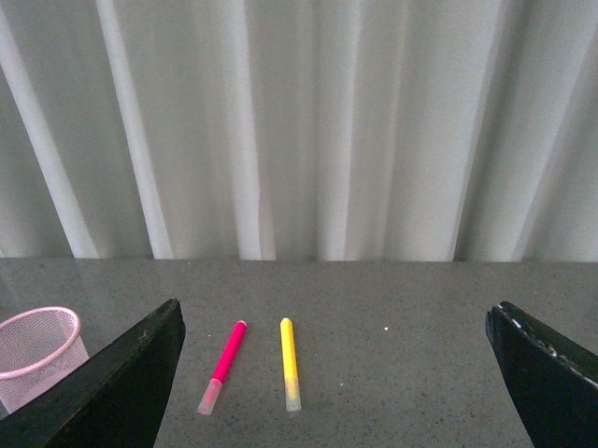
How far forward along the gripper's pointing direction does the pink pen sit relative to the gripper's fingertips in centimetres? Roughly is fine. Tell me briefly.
Approximately 20 cm.

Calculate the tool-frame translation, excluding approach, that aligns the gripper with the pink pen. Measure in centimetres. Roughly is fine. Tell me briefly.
10 cm to the left and 29 cm down.

